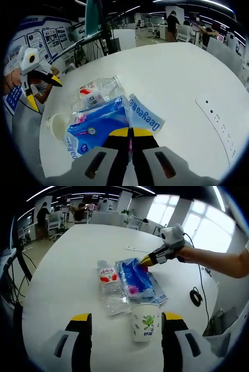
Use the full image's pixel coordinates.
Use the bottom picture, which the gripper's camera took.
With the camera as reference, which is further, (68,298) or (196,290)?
(196,290)

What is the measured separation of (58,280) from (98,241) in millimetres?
329

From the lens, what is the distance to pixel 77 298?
7.34 inches

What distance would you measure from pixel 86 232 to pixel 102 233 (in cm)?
12.1

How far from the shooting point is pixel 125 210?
8.243 feet

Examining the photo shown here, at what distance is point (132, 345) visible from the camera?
14.2 centimetres

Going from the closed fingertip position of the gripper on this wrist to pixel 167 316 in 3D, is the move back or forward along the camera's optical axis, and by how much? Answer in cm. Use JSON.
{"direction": "back", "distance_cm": 3.7}

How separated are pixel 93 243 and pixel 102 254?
126mm

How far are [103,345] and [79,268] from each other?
255 mm

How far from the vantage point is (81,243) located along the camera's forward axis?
37.5 centimetres

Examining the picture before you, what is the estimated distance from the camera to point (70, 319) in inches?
5.56

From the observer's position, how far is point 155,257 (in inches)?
10.62

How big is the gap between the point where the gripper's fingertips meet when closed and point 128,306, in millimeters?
71

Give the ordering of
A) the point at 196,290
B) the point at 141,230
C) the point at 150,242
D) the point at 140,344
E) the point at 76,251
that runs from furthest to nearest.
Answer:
1. the point at 141,230
2. the point at 150,242
3. the point at 196,290
4. the point at 76,251
5. the point at 140,344

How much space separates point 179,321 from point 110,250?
397 mm

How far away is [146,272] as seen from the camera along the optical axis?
283 millimetres

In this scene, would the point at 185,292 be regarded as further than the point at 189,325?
Yes

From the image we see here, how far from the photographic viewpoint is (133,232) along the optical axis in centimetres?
77.4

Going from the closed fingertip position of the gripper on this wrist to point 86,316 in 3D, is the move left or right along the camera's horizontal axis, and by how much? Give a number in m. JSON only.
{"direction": "left", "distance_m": 0.050}

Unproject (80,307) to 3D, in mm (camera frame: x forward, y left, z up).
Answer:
(171, 118, -75)

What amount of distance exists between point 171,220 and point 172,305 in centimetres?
338.8

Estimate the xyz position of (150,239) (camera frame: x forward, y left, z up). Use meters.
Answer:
(0.769, -0.242, 0.409)

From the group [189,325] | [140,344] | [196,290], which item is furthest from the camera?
[196,290]

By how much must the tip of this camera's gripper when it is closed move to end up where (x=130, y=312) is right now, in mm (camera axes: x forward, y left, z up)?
(80, -13, -41)

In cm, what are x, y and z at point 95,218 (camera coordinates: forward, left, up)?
(76.4, 38.9, 73.9)

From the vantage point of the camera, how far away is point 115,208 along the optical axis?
155.34 inches
